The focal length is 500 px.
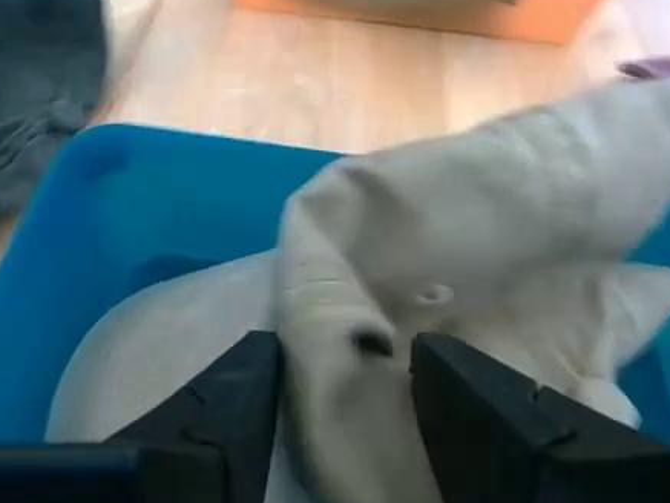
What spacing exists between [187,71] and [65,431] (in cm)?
21.8

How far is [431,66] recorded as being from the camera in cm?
31.8

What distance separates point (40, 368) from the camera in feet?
0.49

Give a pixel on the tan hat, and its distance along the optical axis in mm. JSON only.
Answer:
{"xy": [339, 310], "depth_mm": 98}

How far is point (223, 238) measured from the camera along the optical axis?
0.669ft

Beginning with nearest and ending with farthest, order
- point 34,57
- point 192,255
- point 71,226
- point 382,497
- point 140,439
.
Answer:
1. point 140,439
2. point 382,497
3. point 71,226
4. point 192,255
5. point 34,57

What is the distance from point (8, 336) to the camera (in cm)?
13.6

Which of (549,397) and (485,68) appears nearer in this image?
(549,397)

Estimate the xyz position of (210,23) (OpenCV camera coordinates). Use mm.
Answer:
(-81, -147, 316)

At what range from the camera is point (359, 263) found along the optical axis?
0.12 m

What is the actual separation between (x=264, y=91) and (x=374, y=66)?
0.07 m

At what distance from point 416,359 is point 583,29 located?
0.35 m

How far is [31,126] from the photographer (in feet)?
0.76

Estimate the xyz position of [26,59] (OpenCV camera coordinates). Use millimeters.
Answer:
(-167, -104, 256)

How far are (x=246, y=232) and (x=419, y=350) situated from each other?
0.388 feet

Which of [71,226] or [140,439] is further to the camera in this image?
[71,226]

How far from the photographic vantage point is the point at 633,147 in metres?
0.13

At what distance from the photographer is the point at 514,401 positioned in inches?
2.86
